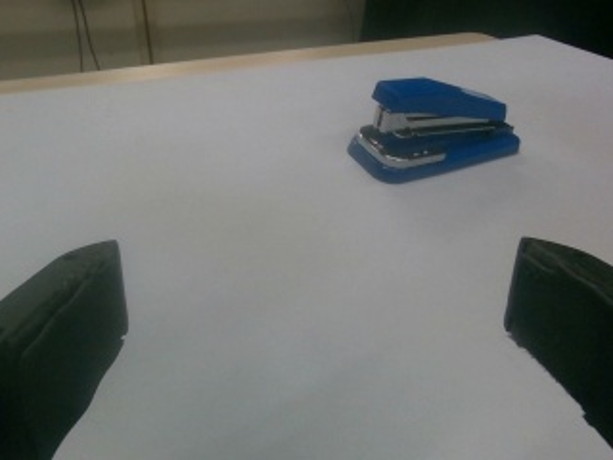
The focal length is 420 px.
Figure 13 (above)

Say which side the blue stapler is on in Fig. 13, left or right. right
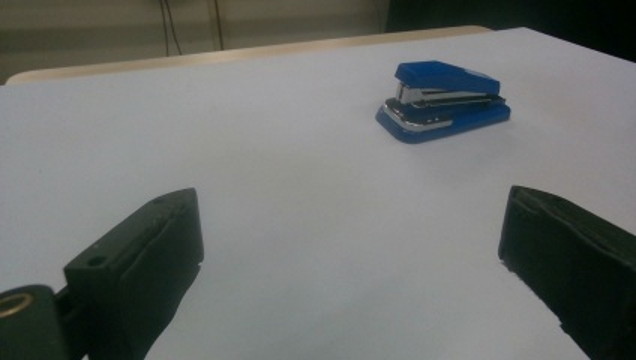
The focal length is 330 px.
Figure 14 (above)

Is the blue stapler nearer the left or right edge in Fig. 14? right
